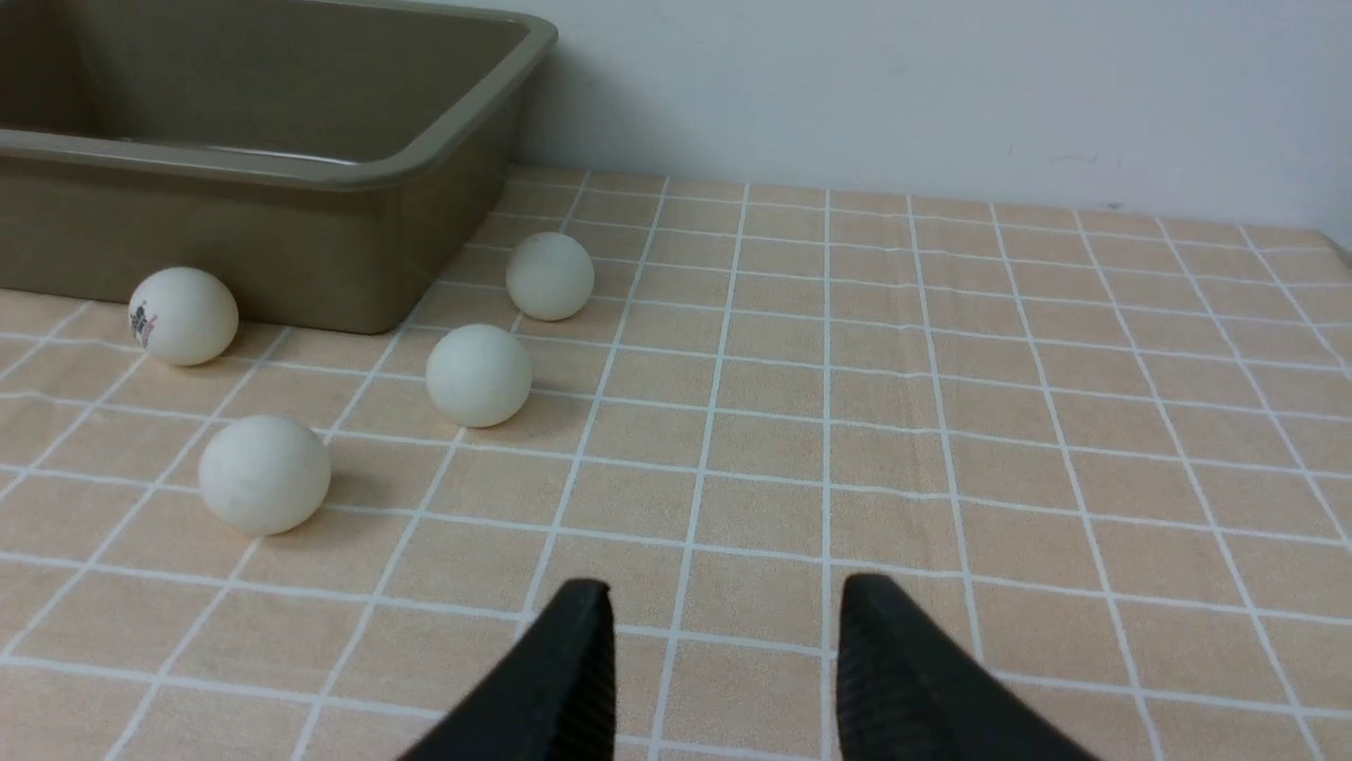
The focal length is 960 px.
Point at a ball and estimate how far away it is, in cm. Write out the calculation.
Position in the image: (265, 471)
Edge pixels: (236, 528), (291, 420)
Span in the image = √((291 - 236)² + (528 - 420)²) = 121 px
Real span ≈ 3.9 cm
Distance = focal length · real span / span in the image = 960 · 3.9 / 121 = 30.9 cm
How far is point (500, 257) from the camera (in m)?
0.497
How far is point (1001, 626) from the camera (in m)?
0.317
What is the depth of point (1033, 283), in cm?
50.6
